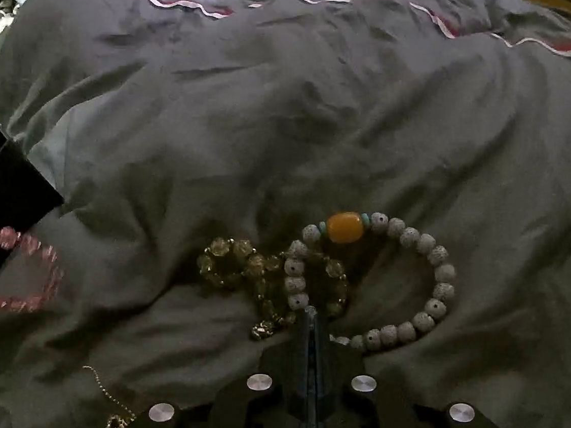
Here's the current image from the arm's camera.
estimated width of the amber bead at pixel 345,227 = 15 mm.
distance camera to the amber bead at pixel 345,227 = 125 mm.
